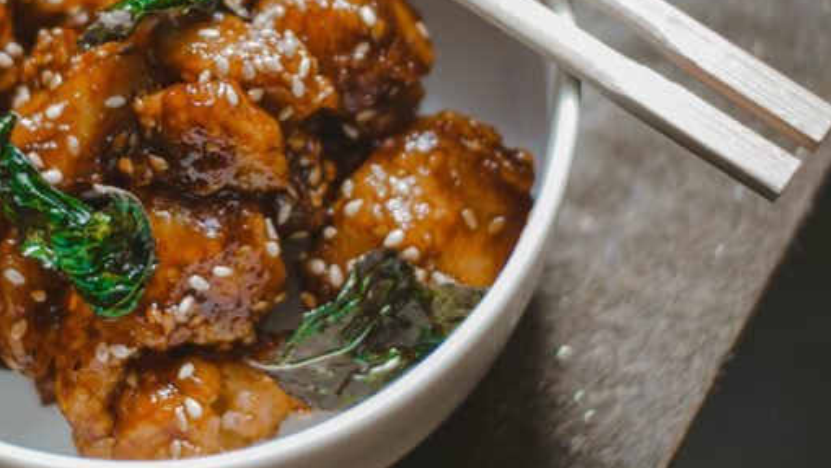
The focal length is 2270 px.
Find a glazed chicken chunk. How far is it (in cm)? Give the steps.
Location: (432, 203)
Endpoints: (310, 260), (533, 167)
Size in pixels = √((533 − 310)² + (260 − 167)²) = 242 px
Actual size ≈ 4.1 cm
Depth = focal length × actual size ÷ size in pixels = 2270 × 4.1 ÷ 242 = 38.5 cm
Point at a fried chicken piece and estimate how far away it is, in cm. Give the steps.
Location: (173, 300)
Endpoints: (59, 408), (266, 217)
Size in pixels = √((266 − 59)² + (408 − 217)²) = 282 px
Actual size ≈ 4.5 cm
Depth = focal length × actual size ÷ size in pixels = 2270 × 4.5 ÷ 282 = 36.2 cm
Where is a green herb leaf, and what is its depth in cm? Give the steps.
Location: (369, 333)
Endpoints: (279, 384), (484, 289)
Size in pixels = √((484 − 279)² + (384 − 289)²) = 226 px
Actual size ≈ 3.7 cm
Depth = focal length × actual size ÷ size in pixels = 2270 × 3.7 ÷ 226 = 37.2 cm
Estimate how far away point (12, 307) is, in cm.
37.2
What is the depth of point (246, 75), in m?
0.372
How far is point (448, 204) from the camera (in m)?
0.379
